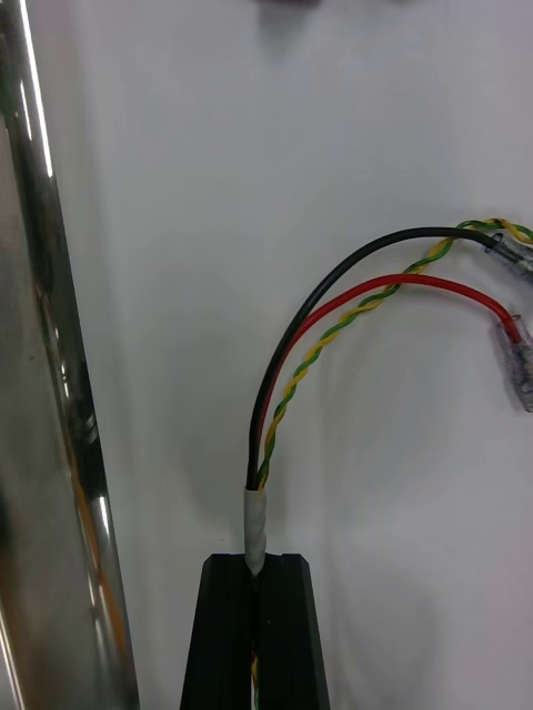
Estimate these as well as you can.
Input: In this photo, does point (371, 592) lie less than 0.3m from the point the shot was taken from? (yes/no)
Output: Yes
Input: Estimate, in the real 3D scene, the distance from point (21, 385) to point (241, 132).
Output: 0.073m
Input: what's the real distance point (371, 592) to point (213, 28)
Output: 0.139m
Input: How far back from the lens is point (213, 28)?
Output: 0.087m
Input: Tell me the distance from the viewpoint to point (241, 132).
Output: 0.092m
